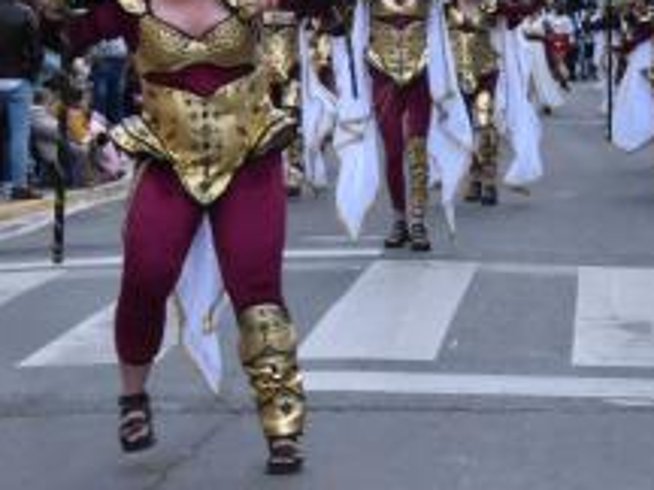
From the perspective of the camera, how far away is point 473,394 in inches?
339

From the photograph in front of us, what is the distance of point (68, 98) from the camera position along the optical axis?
9326 millimetres

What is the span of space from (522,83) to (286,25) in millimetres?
3423

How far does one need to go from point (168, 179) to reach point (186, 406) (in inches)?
56.1

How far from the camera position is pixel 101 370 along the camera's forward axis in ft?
30.6

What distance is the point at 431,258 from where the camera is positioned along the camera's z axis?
12908 millimetres

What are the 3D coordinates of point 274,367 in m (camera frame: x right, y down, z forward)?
(-0.17, 0.40, 7.33)

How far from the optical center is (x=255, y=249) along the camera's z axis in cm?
742

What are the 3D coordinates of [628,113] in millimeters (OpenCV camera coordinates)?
(2538, -1108, 18537)

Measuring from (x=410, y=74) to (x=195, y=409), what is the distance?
17.2ft

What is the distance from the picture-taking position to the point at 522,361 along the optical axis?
9.39 metres

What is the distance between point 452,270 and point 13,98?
258 inches

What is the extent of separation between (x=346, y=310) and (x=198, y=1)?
355 cm

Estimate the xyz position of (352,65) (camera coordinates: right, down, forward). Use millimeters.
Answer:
(158, -1116, 13724)

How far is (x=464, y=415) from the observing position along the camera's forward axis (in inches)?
323

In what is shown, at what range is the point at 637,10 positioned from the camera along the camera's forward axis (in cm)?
1892

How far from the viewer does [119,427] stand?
25.7 ft

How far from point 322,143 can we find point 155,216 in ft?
34.3
